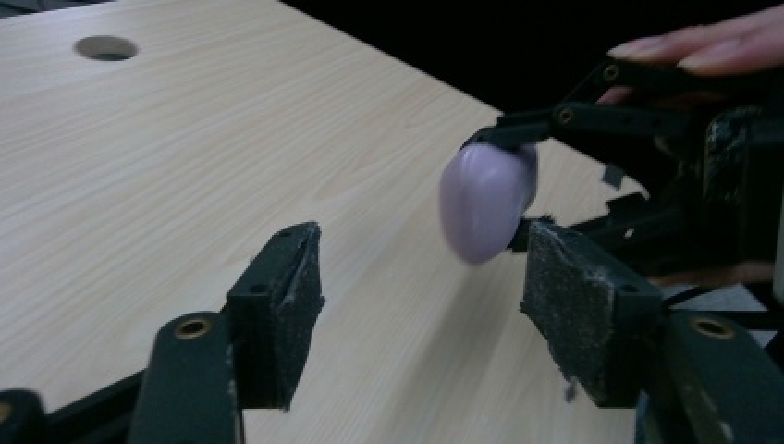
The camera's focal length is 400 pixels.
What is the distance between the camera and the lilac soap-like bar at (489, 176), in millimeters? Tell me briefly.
In camera coordinates, the lilac soap-like bar at (489, 176) has a depth of 164 millimeters.
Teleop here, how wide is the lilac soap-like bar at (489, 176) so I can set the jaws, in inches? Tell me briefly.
The lilac soap-like bar at (489, 176) is roughly 1.6 inches across.
